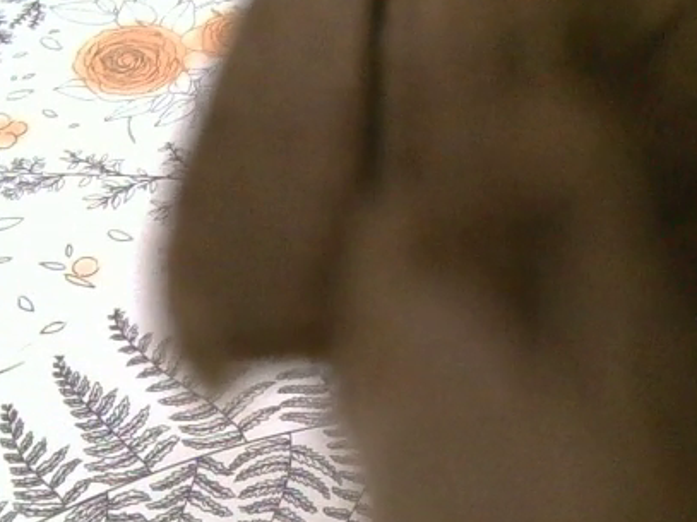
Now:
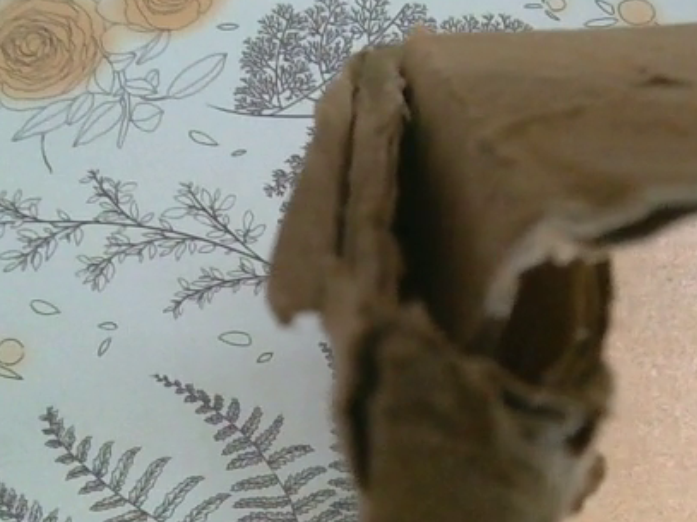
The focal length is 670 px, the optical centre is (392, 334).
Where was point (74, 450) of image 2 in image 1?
[136, 343]
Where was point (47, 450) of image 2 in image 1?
[111, 342]
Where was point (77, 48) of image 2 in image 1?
[163, 64]
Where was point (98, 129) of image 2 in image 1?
[176, 116]
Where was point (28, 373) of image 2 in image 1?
[100, 283]
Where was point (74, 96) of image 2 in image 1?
[157, 94]
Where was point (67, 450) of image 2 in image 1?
[130, 343]
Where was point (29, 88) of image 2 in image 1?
[121, 87]
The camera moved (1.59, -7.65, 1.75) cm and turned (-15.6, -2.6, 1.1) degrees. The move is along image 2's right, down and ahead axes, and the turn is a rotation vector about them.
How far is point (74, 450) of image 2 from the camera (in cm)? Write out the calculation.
Match in image 1: (136, 343)
Lens distortion: small
Corrected for the turn = (136, 343) rotated by (15.6, 2.6, -1.1) degrees = (161, 163)
Shift in y = 163 - 450 = -287 px
Pixels from centre = 163 - 334 = -171 px
Depth = (focal length * move down - pixels from centre * move ahead) / shift = (670 * (-7.65) - (-171) * 1.75) / (-287) = (-5125.5 - (-299.25)) / (-287) = -4826.25 / (-287) = 16.8 cm
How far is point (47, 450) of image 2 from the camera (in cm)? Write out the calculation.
Match in image 1: (111, 342)
Lens distortion: small
Corrected for the turn = (111, 342) rotated by (15.6, 2.6, -1.1) degrees = (136, 162)
Shift in y = 162 - 450 = -288 px
Pixels from centre = 162 - 334 = -172 px
Depth = (focal length * move down - pixels from centre * move ahead) / shift = (670 * (-7.65) - (-172) * 1.75) / (-288) = (-5125.5 - (-301)) / (-288) = -4824.5 / (-288) = 16.8 cm
